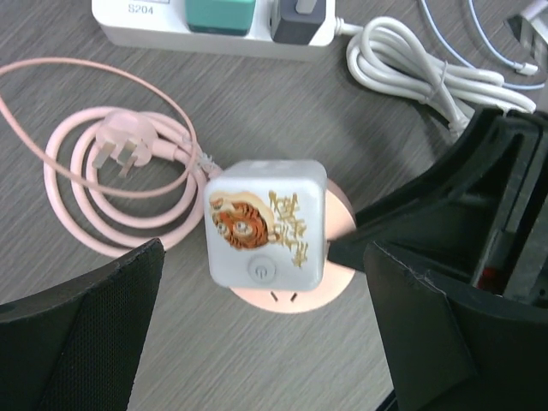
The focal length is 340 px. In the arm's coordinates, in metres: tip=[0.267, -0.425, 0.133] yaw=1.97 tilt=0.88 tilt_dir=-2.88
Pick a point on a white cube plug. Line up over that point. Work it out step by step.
White cube plug: pixel (267, 223)
Going straight down, the gripper lands at: (265, 247)
Offset right in the picture ≈ 0.001 m
Offset up in the picture ≈ 0.012 m
Picture right, in the arm's axes = (cos(yaw), sin(yaw)) = (cos(1.97), sin(1.97)) = (-0.389, 0.921)
Picture up, in the arm's axes = (-sin(yaw), cos(yaw)) = (-0.921, -0.389)
Move = offset right × picture right + offset up × picture up = 0.001 × (-0.389, 0.921) + 0.012 × (-0.921, -0.389) = (-0.011, -0.004) m
New position = tip + move = (0.267, -0.425) + (-0.011, -0.004) = (0.256, -0.429) m
Length of the move = √((-0.011)² + (-0.004)²) = 0.012 m
Lined up before the move (within 0.02 m)? 0.012 < 0.02, so yes
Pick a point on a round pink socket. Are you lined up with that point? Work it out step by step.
Round pink socket: pixel (295, 301)
Going straight down, the gripper lands at: (265, 247)
Offset right in the picture ≈ 0.031 m
Offset up in the picture ≈ -0.047 m
Picture right, in the arm's axes = (cos(yaw), sin(yaw)) = (cos(1.97), sin(1.97)) = (-0.389, 0.921)
Picture up, in the arm's axes = (-sin(yaw), cos(yaw)) = (-0.921, -0.389)
Move = offset right × picture right + offset up × picture up = 0.031 × (-0.389, 0.921) + (-0.047) × (-0.921, -0.389) = (0.031, 0.047) m
New position = tip + move = (0.267, -0.425) + (0.031, 0.047) = (0.298, -0.378) m
Length of the move = √(0.031² + 0.047²) = 0.056 m
Lined up (within 0.02 m)? 0.056 ≥ 0.02, so no
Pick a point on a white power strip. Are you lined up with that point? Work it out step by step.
White power strip: pixel (163, 37)
Going straight down, the gripper lands at: (265, 247)
Offset right in the picture ≈ -0.057 m
Offset up in the picture ≈ 0.132 m
Picture right, in the arm's axes = (cos(yaw), sin(yaw)) = (cos(1.97), sin(1.97)) = (-0.389, 0.921)
Picture up, in the arm's axes = (-sin(yaw), cos(yaw)) = (-0.921, -0.389)
Move = offset right × picture right + offset up × picture up = -0.057 × (-0.389, 0.921) + 0.132 × (-0.921, -0.389) = (-0.099, -0.104) m
New position = tip + move = (0.267, -0.425) + (-0.099, -0.104) = (0.168, -0.529) m
Length of the move = √((-0.099)² + (-0.104)²) = 0.144 m
Lined up (within 0.02 m)? 0.144 ≥ 0.02, so no
